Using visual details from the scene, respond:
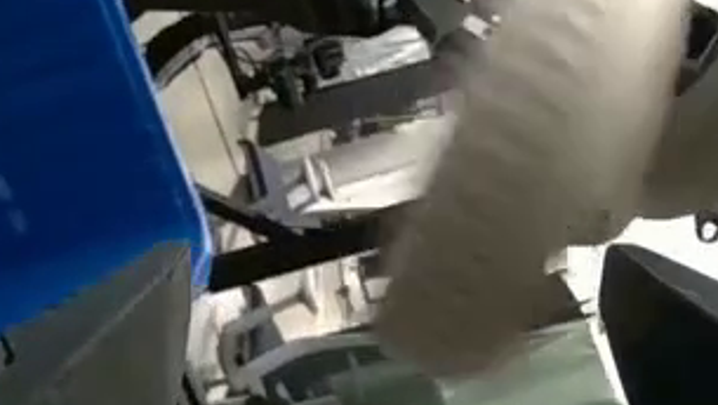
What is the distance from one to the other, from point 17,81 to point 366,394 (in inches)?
98.21

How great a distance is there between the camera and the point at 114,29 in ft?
1.815

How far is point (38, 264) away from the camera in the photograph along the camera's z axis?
606mm

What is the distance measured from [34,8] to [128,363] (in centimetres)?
53.5

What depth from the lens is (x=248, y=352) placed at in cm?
279.3

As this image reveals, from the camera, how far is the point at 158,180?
59.2 cm

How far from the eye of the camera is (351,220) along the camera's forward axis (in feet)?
2.891

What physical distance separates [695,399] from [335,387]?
9.424ft

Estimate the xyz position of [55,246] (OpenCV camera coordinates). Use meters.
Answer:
(-0.242, 0.034, 0.606)

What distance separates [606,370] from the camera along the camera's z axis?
3200 millimetres

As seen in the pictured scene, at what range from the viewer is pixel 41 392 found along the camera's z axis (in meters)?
0.064

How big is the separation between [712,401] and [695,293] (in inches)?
0.48

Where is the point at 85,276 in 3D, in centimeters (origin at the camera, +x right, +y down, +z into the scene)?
(-20.8, 5.6, 58.0)

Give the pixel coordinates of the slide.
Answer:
(577, 121)

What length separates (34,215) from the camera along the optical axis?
0.597m
